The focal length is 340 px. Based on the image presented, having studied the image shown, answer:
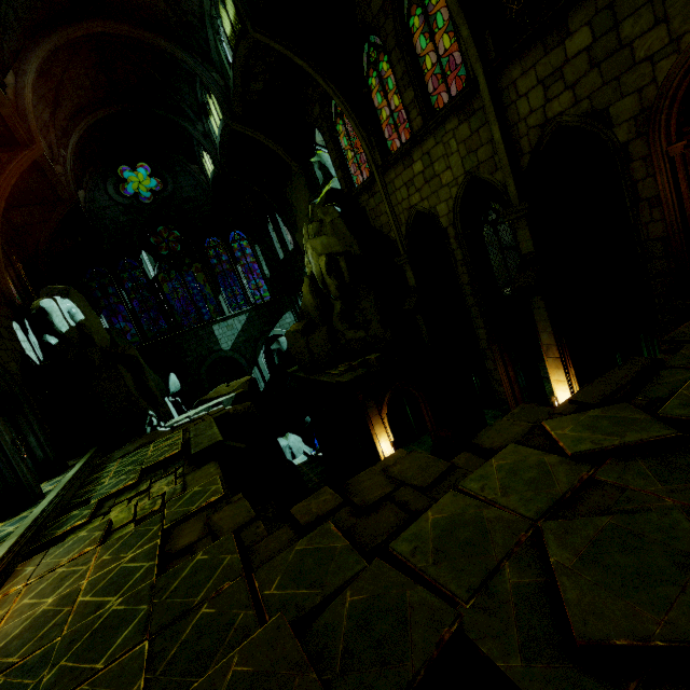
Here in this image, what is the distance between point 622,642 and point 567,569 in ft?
1.88

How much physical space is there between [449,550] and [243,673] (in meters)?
2.11

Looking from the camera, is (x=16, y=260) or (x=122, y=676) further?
(x=16, y=260)

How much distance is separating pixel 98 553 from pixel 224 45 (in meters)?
21.3

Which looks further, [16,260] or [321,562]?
[16,260]

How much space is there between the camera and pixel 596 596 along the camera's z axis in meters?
2.53

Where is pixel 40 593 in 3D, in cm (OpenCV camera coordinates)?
(-491, 401, 557)

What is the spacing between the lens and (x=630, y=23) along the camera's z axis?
7.19m

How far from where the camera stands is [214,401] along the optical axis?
16703 millimetres

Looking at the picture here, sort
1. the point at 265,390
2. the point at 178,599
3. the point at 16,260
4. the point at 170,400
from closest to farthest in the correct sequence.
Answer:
the point at 178,599
the point at 16,260
the point at 170,400
the point at 265,390

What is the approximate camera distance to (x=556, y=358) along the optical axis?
1099 cm

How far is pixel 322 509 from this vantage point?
5.11 metres

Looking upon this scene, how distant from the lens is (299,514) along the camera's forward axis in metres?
5.19

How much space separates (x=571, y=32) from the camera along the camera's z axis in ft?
26.3

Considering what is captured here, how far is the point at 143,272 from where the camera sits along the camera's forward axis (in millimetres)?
26906

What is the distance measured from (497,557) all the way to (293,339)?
16630 millimetres

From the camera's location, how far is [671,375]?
16.9 feet

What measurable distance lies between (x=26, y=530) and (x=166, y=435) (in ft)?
21.8

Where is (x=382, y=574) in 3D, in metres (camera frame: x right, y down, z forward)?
(0.38, 2.35, 3.54)

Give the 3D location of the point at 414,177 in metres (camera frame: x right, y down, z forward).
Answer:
(2.77, -6.69, 13.77)

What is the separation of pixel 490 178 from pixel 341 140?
9.19m

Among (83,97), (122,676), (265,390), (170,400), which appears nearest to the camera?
(122,676)

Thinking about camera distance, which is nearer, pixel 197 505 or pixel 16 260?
pixel 197 505
